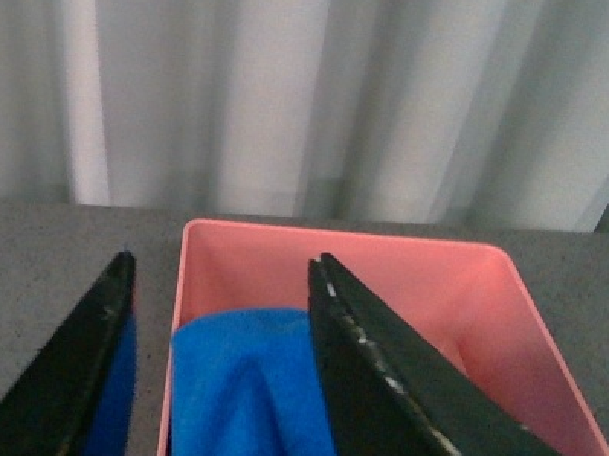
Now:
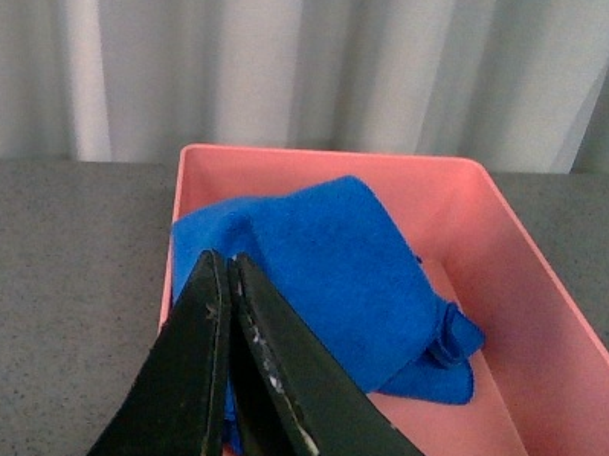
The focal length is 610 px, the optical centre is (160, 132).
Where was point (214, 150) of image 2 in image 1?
[220, 226]
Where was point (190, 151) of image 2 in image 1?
[194, 227]
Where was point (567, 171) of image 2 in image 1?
[591, 230]
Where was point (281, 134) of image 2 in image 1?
[291, 183]
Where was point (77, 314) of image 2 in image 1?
hidden
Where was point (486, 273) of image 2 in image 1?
[508, 378]
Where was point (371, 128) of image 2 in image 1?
[386, 179]
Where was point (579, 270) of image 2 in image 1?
[603, 357]
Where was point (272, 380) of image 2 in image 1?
on the gripper
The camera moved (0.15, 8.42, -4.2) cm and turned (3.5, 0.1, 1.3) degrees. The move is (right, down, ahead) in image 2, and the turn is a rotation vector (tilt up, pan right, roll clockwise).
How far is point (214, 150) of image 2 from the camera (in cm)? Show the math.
In image 1: (220, 226)
Lens distortion: small
Corrected for the turn = (220, 226) rotated by (-3.5, -0.1, -1.3) degrees = (222, 263)
Shift in y = 263 - 150 = 113 px
Pixels from centre = 263 - 132 = 131 px
Depth = (focal length * move down - pixels from centre * move ahead) / shift = (610 * 8.42 - 131 * (-4.2)) / 113 = (5136.2 - (-550.2)) / 113 = 5686.4 / 113 = 50.3 cm
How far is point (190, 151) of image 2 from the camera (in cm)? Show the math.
In image 1: (194, 227)
Lens distortion: small
Corrected for the turn = (194, 227) rotated by (-3.5, -0.1, -1.3) degrees = (196, 265)
Shift in y = 265 - 151 = 114 px
Pixels from centre = 265 - 132 = 133 px
Depth = (focal length * move down - pixels from centre * move ahead) / shift = (610 * 8.42 - 133 * (-4.2)) / 114 = (5136.2 - (-558.6)) / 114 = 5694.8 / 114 = 50.0 cm
